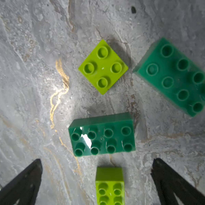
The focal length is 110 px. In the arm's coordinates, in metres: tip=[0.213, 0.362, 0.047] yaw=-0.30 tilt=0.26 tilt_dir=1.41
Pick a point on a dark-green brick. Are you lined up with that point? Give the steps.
Dark-green brick: pixel (102, 134)
Spot straight below the gripper: (100, 153)
Offset right in the image ≈ 0.001 m
Offset up in the image ≈ 0.017 m
Image right, in the arm's axes = (cos(yaw), sin(yaw)) = (cos(-0.30), sin(-0.30)) = (0.955, -0.296)
Image up, in the arm's axes = (-sin(yaw), cos(yaw)) = (0.296, 0.955)
Move = offset right × image right + offset up × image up = 0.001 × (0.955, -0.296) + 0.017 × (0.296, 0.955) = (0.006, 0.016) m
Goal = tip + move = (0.213, 0.362) + (0.006, 0.016) = (0.219, 0.378) m
Length of the move = √(0.006² + 0.016²) = 0.017 m
Lined up (within 0.02 m)? 0.017 < 0.02, so yes
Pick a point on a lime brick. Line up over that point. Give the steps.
Lime brick: pixel (109, 184)
Spot straight below the gripper: (100, 153)
Offset right in the image ≈ 0.010 m
Offset up in the image ≈ -0.039 m
Image right, in the arm's axes = (cos(yaw), sin(yaw)) = (cos(-0.30), sin(-0.30)) = (0.955, -0.296)
Image up, in the arm's axes = (-sin(yaw), cos(yaw)) = (0.296, 0.955)
Move = offset right × image right + offset up × image up = 0.010 × (0.955, -0.296) + (-0.039) × (0.296, 0.955) = (-0.002, -0.040) m
Goal = tip + move = (0.213, 0.362) + (-0.002, -0.040) = (0.211, 0.322) m
Length of the move = √((-0.002)² + (-0.040)²) = 0.040 m
Lined up before moving (within 0.02 m)? 0.040 ≥ 0.02, so no
